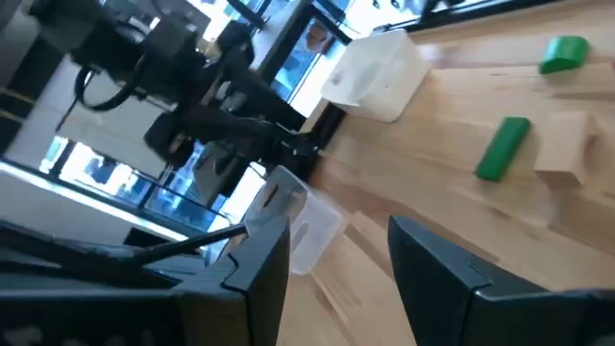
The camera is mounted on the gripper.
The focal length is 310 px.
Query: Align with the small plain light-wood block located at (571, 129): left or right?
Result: To grasp the small plain light-wood block located at (571, 129), the jaws have to slide right.
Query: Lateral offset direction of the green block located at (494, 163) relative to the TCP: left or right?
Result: The green block located at (494, 163) is positioned to the gripper's right.
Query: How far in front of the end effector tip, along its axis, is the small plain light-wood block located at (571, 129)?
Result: The forward offset of the small plain light-wood block located at (571, 129) from the gripper's fingertips along the approach axis is 0.177 m.
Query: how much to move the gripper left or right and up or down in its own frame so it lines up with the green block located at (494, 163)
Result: In gripper coordinates, pointing the fingers straight at the green block located at (494, 163) calls for a shift of 0.186 m to the right and 0.053 m down.
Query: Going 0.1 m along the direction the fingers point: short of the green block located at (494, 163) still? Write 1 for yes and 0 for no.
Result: 1
